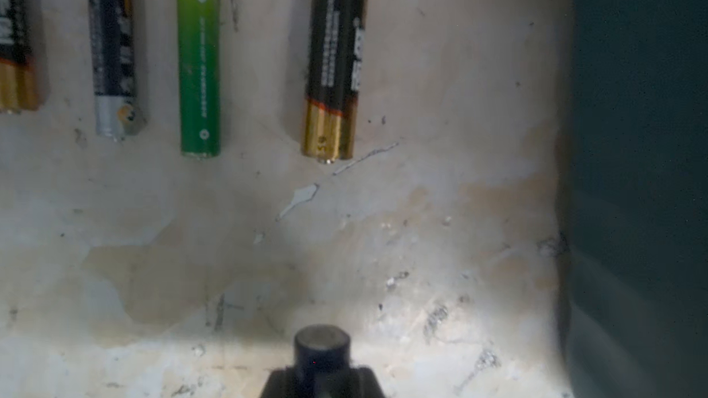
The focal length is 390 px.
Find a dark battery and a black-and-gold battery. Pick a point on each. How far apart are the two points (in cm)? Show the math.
Dark battery: pixel (323, 351), depth ≈ 8.3 cm
Black-and-gold battery: pixel (337, 42), depth ≈ 9.1 cm
Gap across the image ≈ 6.5 cm
Depth gap = 9.1 - 8.3 = 0.8 cm
Straight-line distance = sqrt(gap across the image^2 + depth gap^2) = sqrt(6.5^2 + 0.8^2) = 6.5 cm
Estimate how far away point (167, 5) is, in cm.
10.1
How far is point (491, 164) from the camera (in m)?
0.112
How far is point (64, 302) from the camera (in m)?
0.113
